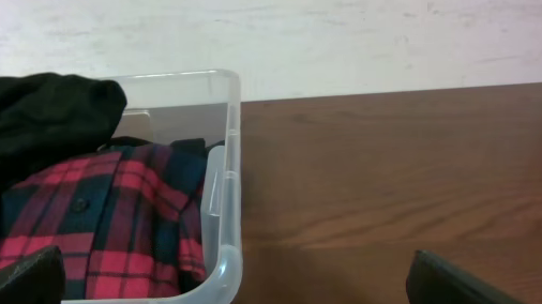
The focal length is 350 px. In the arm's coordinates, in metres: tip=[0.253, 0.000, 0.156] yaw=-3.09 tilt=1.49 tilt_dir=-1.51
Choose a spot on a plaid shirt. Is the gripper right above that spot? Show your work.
Plaid shirt: at (110, 225)
Spot straight below the gripper: below the image
Gap right in the image: about -0.083 m
Gap up in the image: about 0.095 m
Image right, in the arm's axes = (cos(yaw), sin(yaw)) = (cos(-3.09), sin(-3.09)) = (-0.999, -0.052)
Image up, in the arm's axes = (-sin(yaw), cos(yaw)) = (0.052, -0.999)
Move = gap right * image right + gap up * image up = -0.083 * (-0.999, -0.052) + 0.095 * (0.052, -0.999) = (0.088, -0.091) m
New position = tip + move = (0.253, 0.000) + (0.088, -0.091) = (0.341, -0.091) m
Length of the move = sqrt(0.088^2 + (-0.091)^2) = 0.127 m
Lined up (within 0.02 m)? 0.127 >= 0.02, so no
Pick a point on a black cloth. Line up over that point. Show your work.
Black cloth: at (14, 108)
Spot straight below the gripper: below the image
Gap right in the image: about -0.204 m
Gap up in the image: about 0.222 m
Image right, in the arm's axes = (cos(yaw), sin(yaw)) = (cos(-3.09), sin(-3.09)) = (-0.999, -0.052)
Image up, in the arm's axes = (-sin(yaw), cos(yaw)) = (0.052, -0.999)
Move = gap right * image right + gap up * image up = -0.204 * (-0.999, -0.052) + 0.222 * (0.052, -0.999) = (0.215, -0.211) m
New position = tip + move = (0.253, 0.000) + (0.215, -0.211) = (0.468, -0.211) m
Length of the move = sqrt(0.215^2 + (-0.211)^2) = 0.301 m
Lined up before the move (within 0.02 m)? 0.301 >= 0.02, so no
